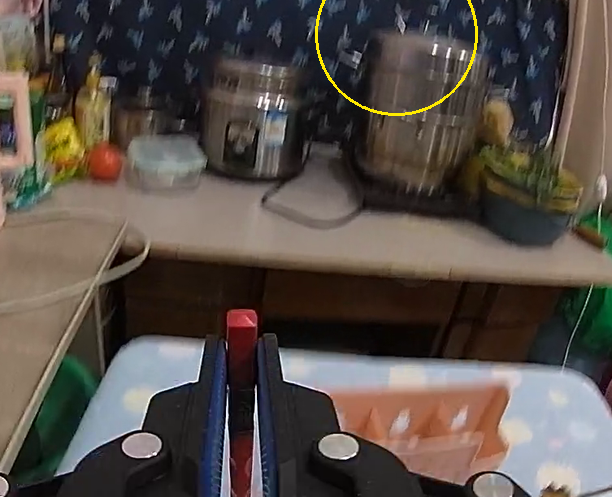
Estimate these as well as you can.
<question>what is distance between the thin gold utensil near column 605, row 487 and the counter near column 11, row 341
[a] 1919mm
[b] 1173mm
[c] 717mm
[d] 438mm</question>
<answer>[c] 717mm</answer>
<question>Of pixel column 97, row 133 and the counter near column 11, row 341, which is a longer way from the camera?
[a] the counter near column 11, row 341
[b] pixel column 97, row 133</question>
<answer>[b] pixel column 97, row 133</answer>
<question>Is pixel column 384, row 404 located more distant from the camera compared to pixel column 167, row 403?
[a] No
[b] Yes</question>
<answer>[b] Yes</answer>
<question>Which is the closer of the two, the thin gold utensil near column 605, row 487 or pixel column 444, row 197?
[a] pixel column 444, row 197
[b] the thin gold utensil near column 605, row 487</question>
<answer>[b] the thin gold utensil near column 605, row 487</answer>
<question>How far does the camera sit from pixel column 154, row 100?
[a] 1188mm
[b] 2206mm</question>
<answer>[a] 1188mm</answer>
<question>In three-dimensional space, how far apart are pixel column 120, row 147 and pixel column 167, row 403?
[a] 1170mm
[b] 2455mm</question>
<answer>[a] 1170mm</answer>
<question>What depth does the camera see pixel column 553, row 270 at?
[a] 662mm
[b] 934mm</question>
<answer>[b] 934mm</answer>
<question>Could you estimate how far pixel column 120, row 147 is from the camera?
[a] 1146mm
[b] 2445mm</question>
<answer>[a] 1146mm</answer>
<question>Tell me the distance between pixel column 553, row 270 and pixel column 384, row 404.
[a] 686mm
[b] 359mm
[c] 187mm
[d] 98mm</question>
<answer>[a] 686mm</answer>
